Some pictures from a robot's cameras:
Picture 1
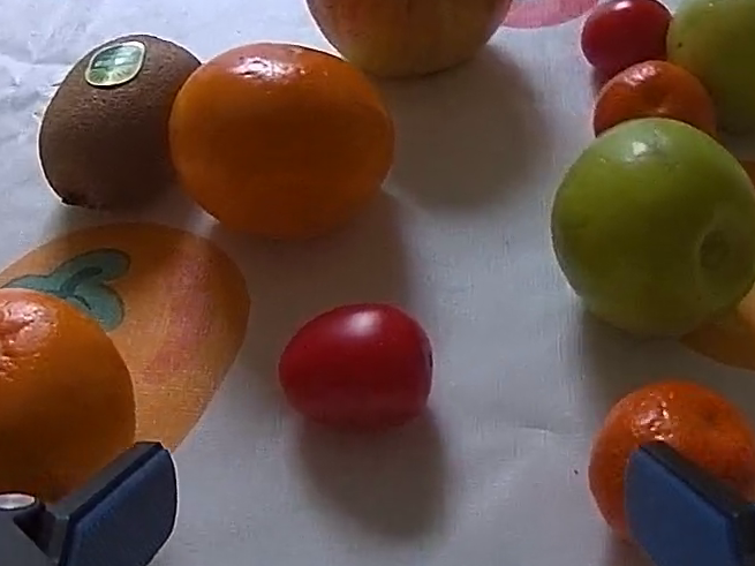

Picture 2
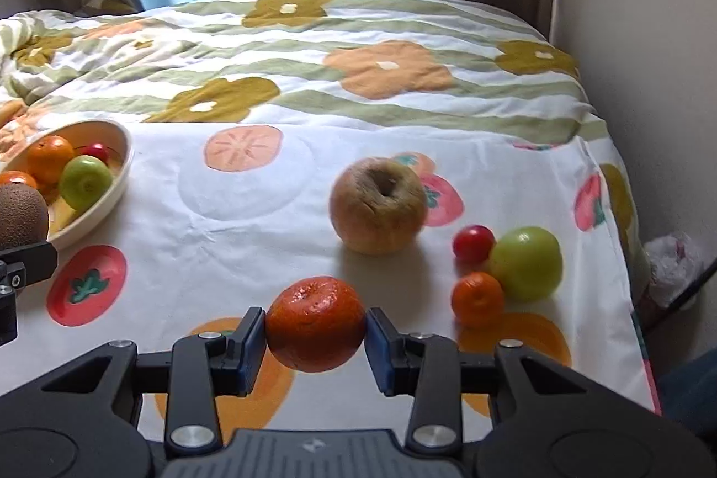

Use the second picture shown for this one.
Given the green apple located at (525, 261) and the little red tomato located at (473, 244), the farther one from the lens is the little red tomato.
